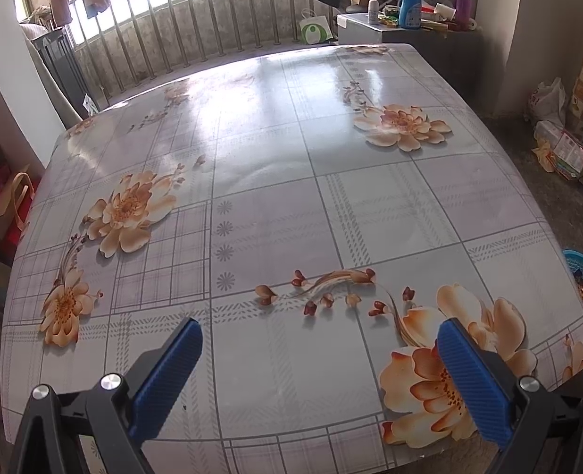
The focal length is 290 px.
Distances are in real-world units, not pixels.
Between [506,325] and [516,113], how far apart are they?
60.55 inches

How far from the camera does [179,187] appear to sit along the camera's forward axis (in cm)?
27.8

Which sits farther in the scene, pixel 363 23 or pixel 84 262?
pixel 363 23

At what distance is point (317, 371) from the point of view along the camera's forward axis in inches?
6.32

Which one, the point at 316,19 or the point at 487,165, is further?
the point at 316,19

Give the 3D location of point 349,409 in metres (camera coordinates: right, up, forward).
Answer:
(0.032, -0.100, 0.144)

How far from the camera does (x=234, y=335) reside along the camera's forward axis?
18.2 centimetres

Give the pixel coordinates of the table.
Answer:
[269, 189]

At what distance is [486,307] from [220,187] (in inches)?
9.73

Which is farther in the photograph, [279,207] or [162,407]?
[279,207]

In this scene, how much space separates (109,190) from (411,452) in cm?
38.5

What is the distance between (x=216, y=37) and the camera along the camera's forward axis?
183.5 cm

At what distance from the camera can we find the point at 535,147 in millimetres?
949

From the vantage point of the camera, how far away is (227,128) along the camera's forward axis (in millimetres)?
330

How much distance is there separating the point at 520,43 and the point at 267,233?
145.1 centimetres

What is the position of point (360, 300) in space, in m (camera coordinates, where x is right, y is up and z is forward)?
(0.045, -0.042, 0.185)

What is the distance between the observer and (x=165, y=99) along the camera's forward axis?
1.381 ft

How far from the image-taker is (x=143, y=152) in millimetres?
334
